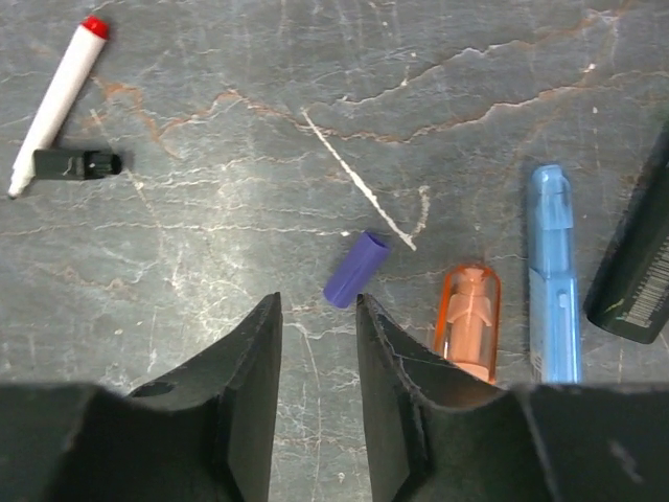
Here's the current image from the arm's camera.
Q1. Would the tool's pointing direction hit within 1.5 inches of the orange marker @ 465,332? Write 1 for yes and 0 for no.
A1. 0

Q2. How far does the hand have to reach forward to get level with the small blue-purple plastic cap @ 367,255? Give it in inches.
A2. The remaining forward travel before the fingers are even with the small blue-purple plastic cap @ 367,255 is 1.1 inches.

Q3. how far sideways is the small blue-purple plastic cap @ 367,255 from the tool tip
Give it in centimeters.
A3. Relative to the jaws, the side-to-side position of the small blue-purple plastic cap @ 367,255 is 1.8 centimeters to the right.

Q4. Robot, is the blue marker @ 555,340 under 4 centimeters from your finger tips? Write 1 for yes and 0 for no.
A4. 0

